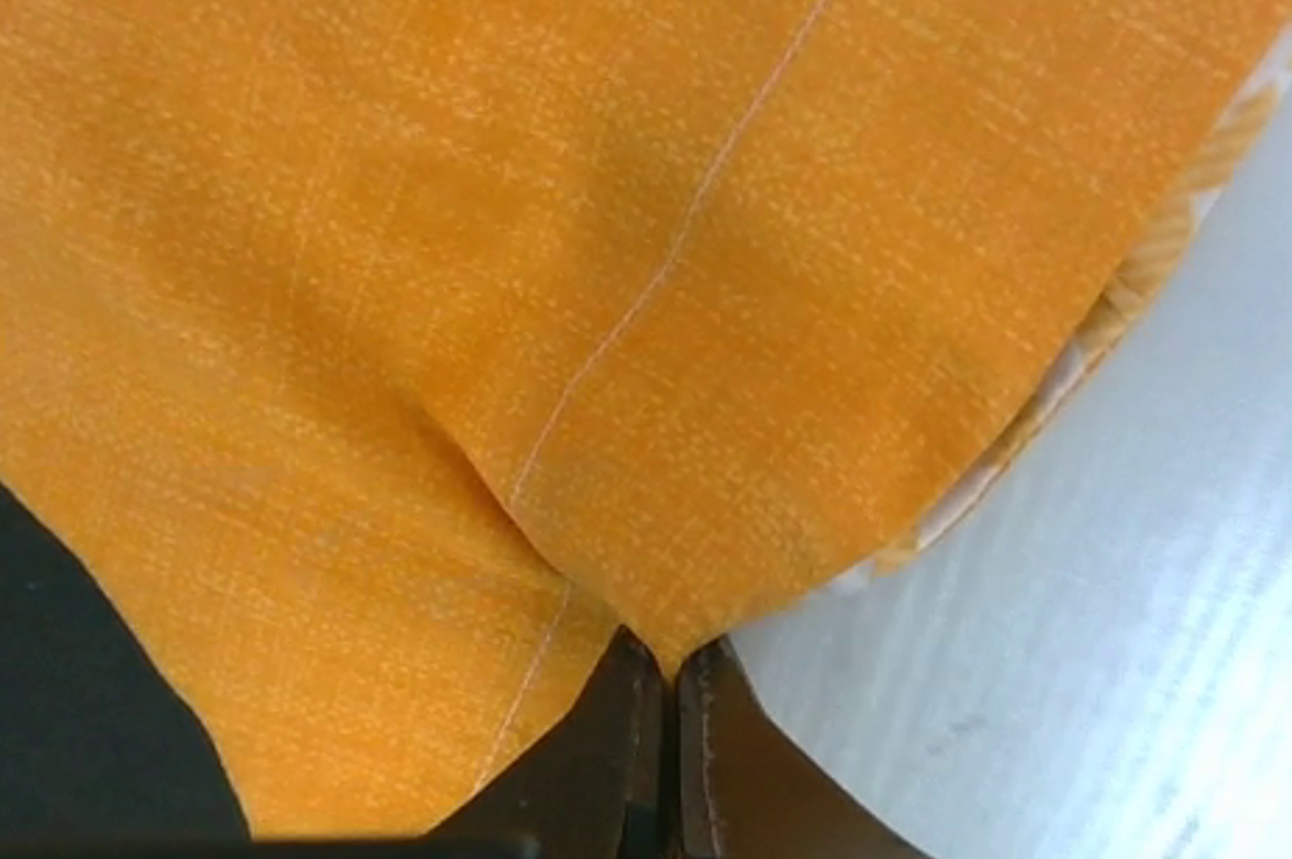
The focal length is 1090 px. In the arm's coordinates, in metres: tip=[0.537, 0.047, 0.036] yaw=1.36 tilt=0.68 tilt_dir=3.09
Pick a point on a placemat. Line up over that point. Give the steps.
Placemat: pixel (459, 177)
Where the gripper would land: (676, 647)
Gap right in the picture: about -0.026 m
Gap up in the picture: about 0.063 m
Picture right, in the arm's axes = (cos(yaw), sin(yaw)) = (cos(1.36), sin(1.36)) = (0.209, 0.978)
Picture up, in the arm's axes = (-sin(yaw), cos(yaw)) = (-0.978, 0.209)
Move = gap right * picture right + gap up * picture up = -0.026 * (0.209, 0.978) + 0.063 * (-0.978, 0.209) = (-0.067, -0.012) m
Goal = tip + move = (0.537, 0.047) + (-0.067, -0.012) = (0.470, 0.035) m
Distance to move = sqrt((-0.067)^2 + (-0.012)^2) = 0.068 m
Already lined up (within 0.02 m)? 0.068 >= 0.02, so no
